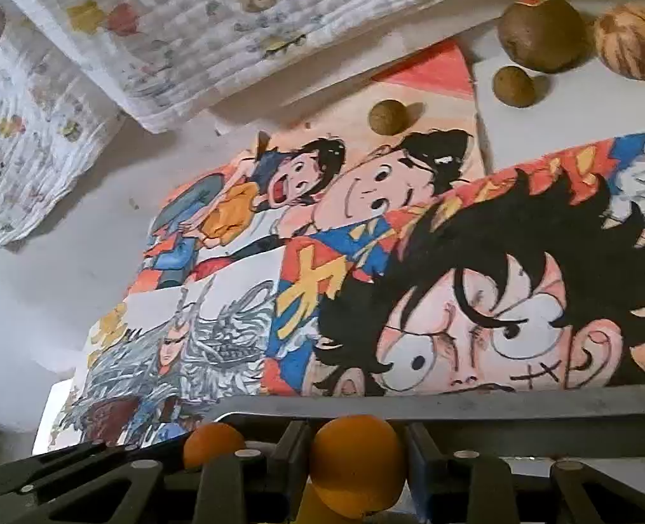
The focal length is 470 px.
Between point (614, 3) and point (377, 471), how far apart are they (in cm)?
35.6

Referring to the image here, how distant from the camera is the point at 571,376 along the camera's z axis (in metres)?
0.160

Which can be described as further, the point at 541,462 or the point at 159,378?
the point at 159,378

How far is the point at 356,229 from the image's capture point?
298 mm

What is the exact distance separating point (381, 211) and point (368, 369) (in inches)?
4.42

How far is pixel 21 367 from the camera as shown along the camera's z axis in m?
1.215

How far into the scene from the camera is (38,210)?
0.579 m

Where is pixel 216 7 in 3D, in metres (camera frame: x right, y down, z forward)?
(-0.082, -0.194, 0.318)

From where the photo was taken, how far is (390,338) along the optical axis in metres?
0.229

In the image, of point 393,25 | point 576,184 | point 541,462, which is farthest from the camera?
point 393,25

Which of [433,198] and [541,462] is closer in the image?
[541,462]

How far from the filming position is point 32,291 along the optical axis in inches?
31.56

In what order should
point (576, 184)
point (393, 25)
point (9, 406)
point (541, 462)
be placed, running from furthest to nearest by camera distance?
1. point (9, 406)
2. point (393, 25)
3. point (576, 184)
4. point (541, 462)

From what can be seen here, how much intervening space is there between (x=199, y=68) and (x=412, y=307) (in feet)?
0.823

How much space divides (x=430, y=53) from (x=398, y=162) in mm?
110

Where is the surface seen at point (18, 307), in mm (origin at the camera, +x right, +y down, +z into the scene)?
(-656, 75, 870)

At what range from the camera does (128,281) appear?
2.329 feet

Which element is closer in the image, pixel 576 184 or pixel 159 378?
pixel 576 184

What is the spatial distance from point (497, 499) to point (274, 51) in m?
0.343

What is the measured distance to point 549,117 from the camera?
26.0 cm

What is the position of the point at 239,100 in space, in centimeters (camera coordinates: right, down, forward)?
(-7.2, -14.1, 39.0)

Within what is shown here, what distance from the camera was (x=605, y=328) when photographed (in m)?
0.163
